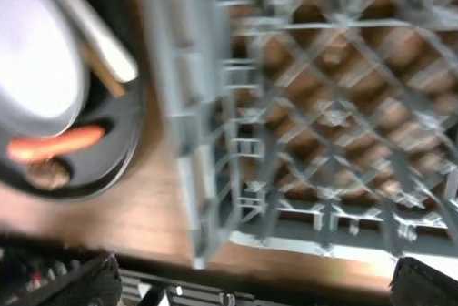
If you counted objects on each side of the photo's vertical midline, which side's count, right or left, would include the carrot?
Left
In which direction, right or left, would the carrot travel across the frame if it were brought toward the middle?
Right
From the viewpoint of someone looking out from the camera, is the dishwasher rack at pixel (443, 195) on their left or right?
Right
